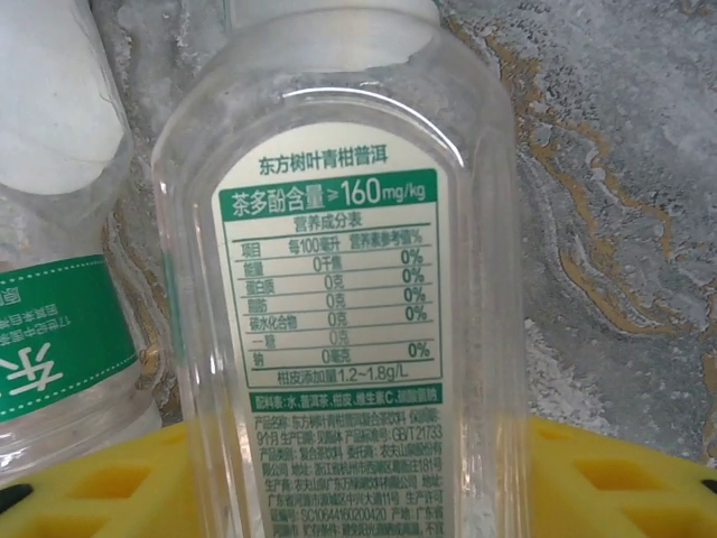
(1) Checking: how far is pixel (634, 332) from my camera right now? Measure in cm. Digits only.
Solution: 11
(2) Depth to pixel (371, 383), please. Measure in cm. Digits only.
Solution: 7
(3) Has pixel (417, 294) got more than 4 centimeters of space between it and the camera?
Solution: yes
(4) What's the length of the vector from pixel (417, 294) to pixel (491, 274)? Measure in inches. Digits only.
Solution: 2
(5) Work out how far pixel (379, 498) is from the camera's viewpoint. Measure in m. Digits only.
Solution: 0.07
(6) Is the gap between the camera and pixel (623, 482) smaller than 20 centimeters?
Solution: yes
